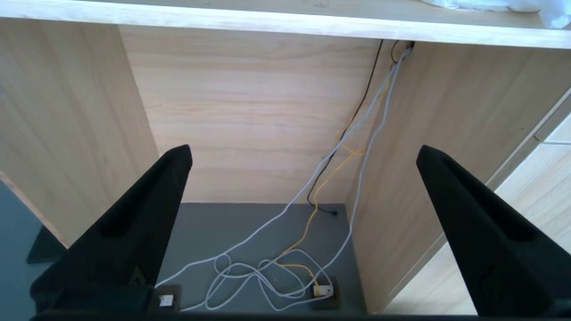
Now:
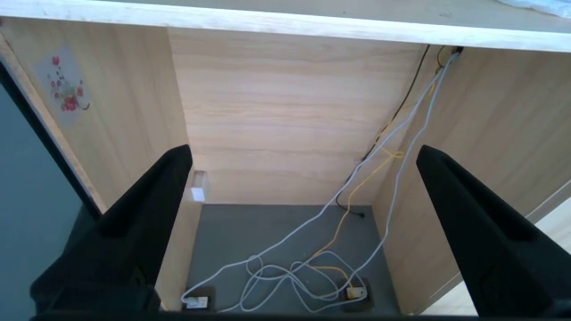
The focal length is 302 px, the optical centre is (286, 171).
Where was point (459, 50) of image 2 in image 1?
[411, 45]
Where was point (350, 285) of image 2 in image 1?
[315, 283]
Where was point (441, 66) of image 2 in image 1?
[394, 62]
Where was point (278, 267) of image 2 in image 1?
[246, 265]
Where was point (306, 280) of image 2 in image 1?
[273, 278]
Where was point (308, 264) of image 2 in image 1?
[276, 262]
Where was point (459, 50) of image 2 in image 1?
[412, 45]
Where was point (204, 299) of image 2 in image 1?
[169, 297]
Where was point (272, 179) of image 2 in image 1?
[241, 177]
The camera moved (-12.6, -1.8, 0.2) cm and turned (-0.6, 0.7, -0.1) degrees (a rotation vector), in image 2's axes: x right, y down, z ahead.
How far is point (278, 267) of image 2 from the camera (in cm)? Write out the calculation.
Match in image 1: (246, 265)
Lens distortion: small
Corrected for the turn = (246, 265) rotated by (0.6, -0.7, 0.1) degrees = (242, 262)
Parallax in x = 242 − 278 = -36 px
Pixels from centre = 242 − 286 = -44 px
Depth = (focal length × move right − pixels from centre × move ahead) / parallax = (302 × (-12.6) − (-44) × 0.2) / (-36) = (-3805.2 − (-8.8)) / (-36) = -3796.4 / (-36) = 105.5 cm
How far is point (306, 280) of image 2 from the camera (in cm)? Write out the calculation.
Match in image 1: (273, 278)
Lens distortion: small
Corrected for the turn = (273, 278) rotated by (0.6, -0.7, 0.1) degrees = (269, 274)
Parallax in x = 269 − 306 = -37 px
Pixels from centre = 269 − 286 = -17 px
Depth = (focal length × move right − pixels from centre × move ahead) / parallax = (302 × (-12.6) − (-17) × 0.2) / (-37) = (-3805.2 − (-3.4)) / (-37) = -3801.8 / (-37) = 102.8 cm
